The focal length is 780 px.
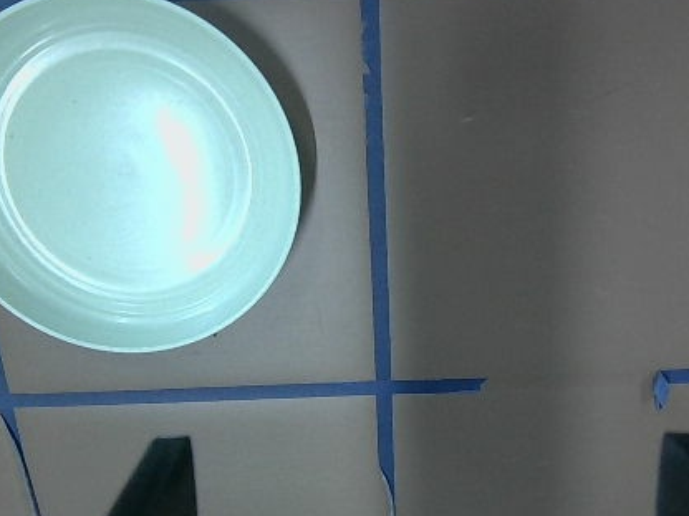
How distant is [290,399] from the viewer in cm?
48.0

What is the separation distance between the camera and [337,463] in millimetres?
495

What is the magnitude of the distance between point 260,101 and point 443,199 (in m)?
0.114

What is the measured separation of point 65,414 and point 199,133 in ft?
0.674

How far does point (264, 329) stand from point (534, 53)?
0.719ft

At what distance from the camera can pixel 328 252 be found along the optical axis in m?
0.446

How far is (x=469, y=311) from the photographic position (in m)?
0.456

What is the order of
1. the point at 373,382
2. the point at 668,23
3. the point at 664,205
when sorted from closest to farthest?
the point at 668,23
the point at 664,205
the point at 373,382

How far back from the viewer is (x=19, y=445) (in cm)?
50.1

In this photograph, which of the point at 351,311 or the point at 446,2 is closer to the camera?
the point at 446,2

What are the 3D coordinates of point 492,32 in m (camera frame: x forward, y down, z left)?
(0.402, -0.118, -0.077)

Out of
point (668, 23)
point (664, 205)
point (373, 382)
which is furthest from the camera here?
point (373, 382)

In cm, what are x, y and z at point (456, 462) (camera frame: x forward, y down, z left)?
(49.2, 13.1, -7.2)

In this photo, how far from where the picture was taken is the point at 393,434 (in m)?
0.486

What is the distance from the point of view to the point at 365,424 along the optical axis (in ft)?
1.589

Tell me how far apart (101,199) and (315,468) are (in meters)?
0.214

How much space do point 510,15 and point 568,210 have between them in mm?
112

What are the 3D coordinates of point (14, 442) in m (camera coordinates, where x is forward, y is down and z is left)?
(0.500, 0.118, 0.211)

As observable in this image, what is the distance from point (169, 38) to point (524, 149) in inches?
7.70

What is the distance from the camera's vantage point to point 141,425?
491mm

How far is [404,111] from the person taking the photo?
0.417m

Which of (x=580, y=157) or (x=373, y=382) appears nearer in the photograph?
(x=580, y=157)

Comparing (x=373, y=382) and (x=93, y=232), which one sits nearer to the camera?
(x=93, y=232)
